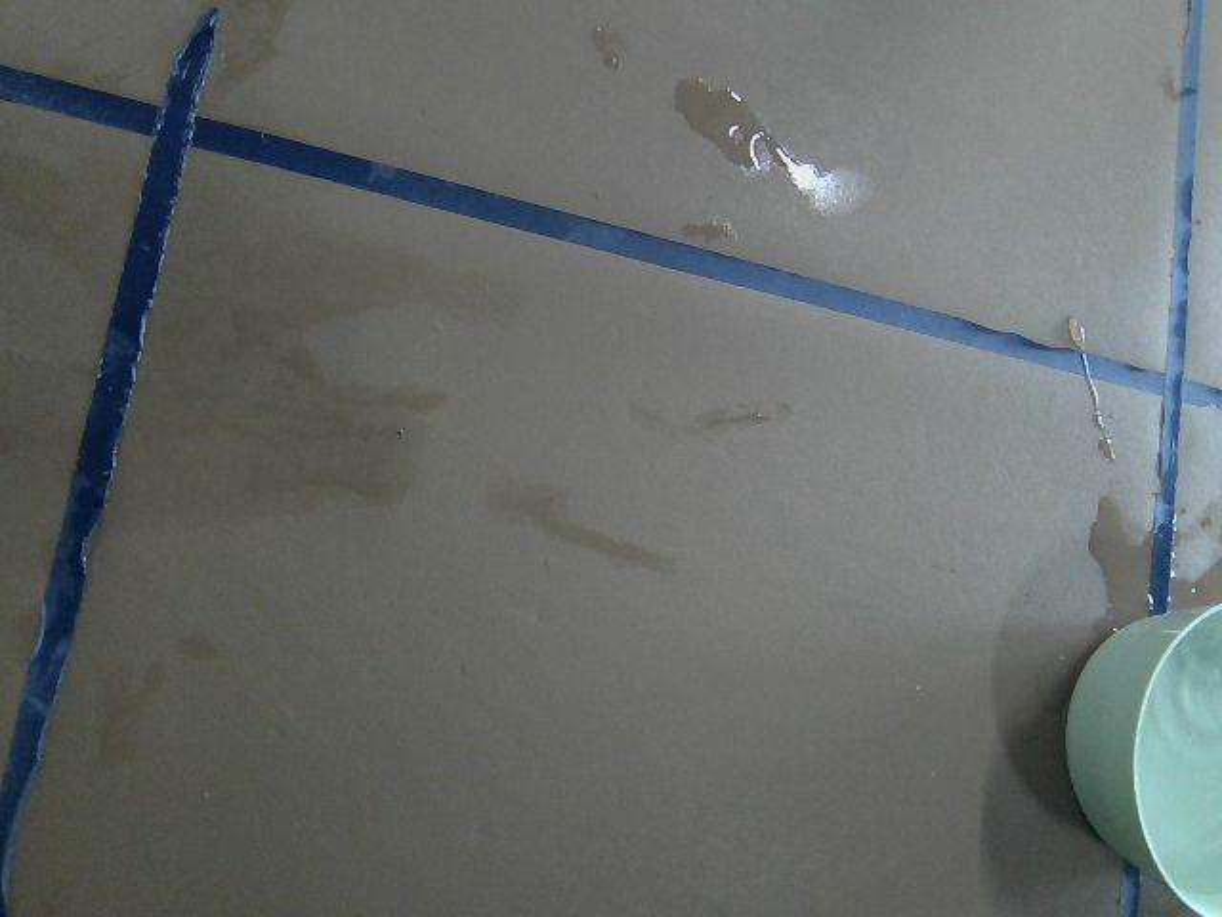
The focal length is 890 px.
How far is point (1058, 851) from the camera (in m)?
0.344
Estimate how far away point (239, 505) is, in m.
0.269
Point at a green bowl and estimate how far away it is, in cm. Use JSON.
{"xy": [1121, 702], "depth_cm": 31.8}
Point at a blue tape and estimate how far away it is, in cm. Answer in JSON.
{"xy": [172, 128], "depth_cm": 27.2}
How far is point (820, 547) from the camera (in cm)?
32.4
